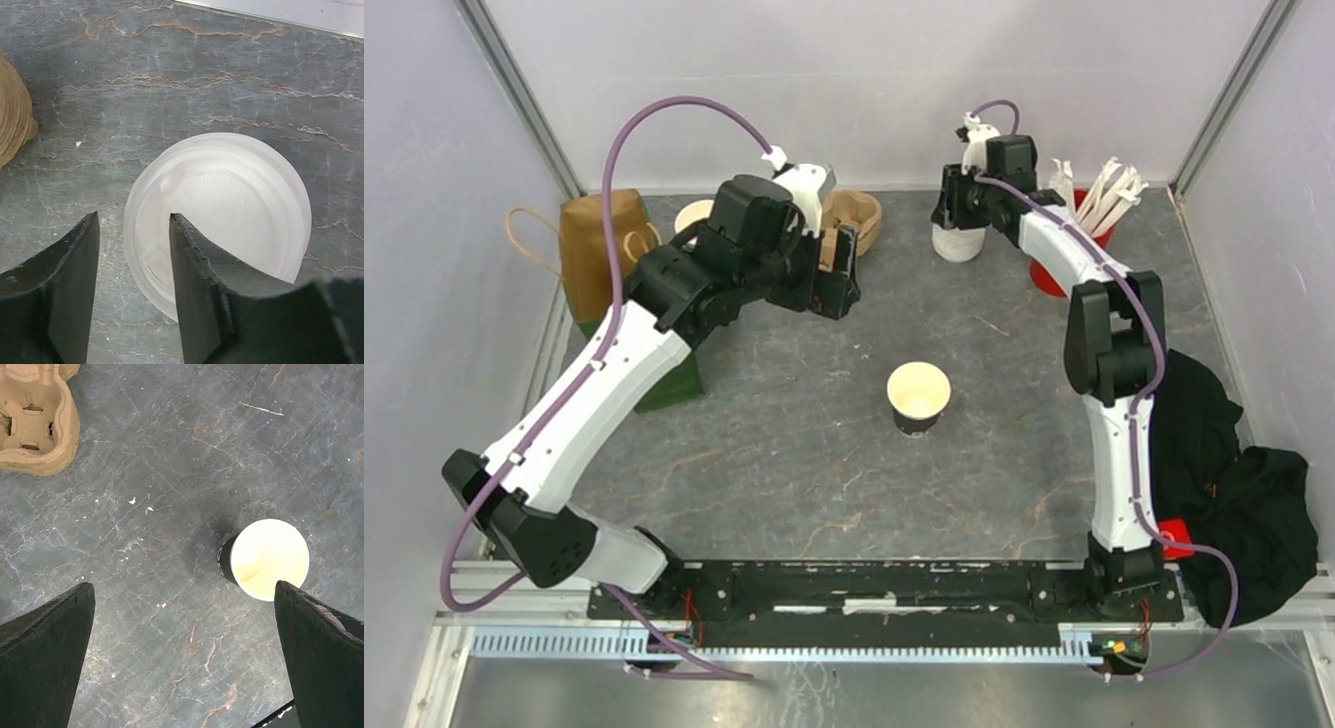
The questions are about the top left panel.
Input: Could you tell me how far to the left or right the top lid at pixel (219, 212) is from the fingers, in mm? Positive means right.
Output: 44
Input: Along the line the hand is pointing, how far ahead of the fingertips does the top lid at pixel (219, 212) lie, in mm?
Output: 14
